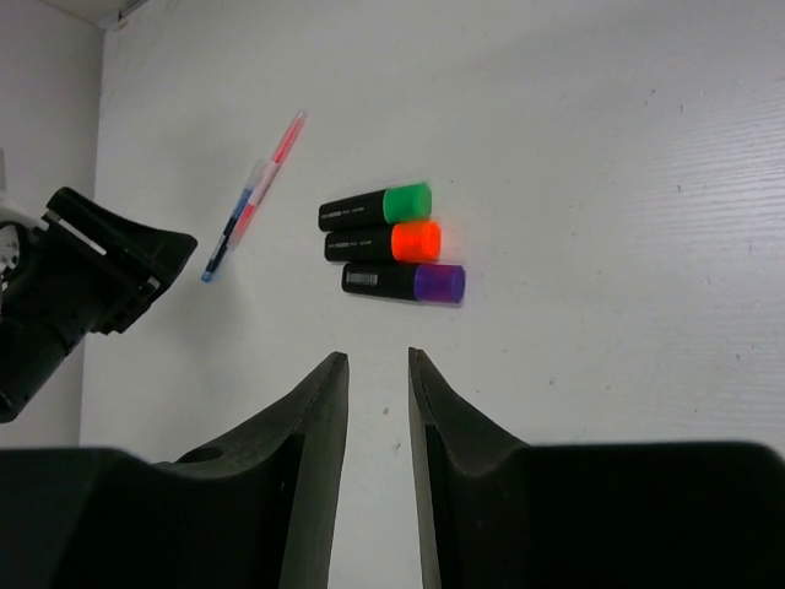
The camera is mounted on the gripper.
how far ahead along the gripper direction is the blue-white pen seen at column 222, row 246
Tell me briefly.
About 27.5 centimetres.

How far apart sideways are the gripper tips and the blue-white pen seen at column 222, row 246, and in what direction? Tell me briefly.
About 16.8 centimetres to the left.

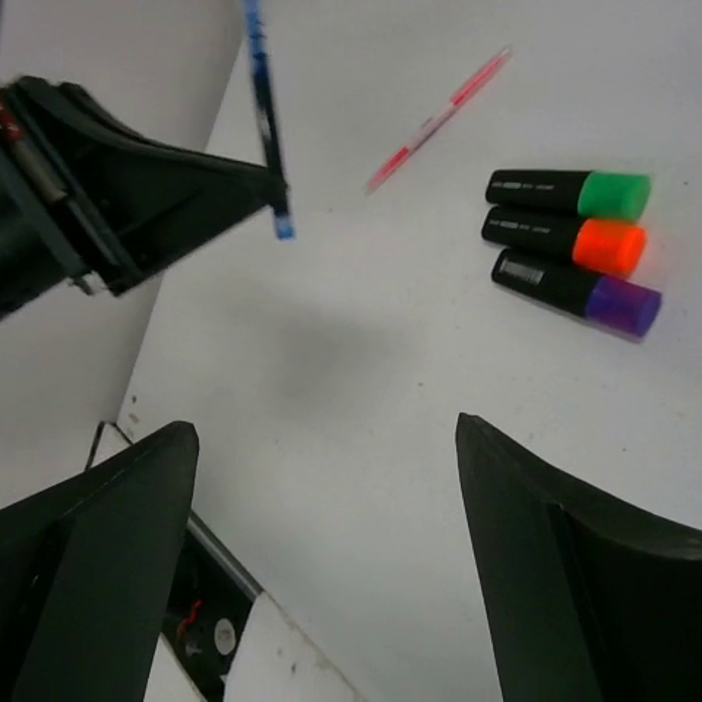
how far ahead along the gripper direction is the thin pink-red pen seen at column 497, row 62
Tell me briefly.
About 34.9 centimetres.

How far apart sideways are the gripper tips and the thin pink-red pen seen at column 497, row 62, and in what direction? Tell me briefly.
About 11.7 centimetres to the right.

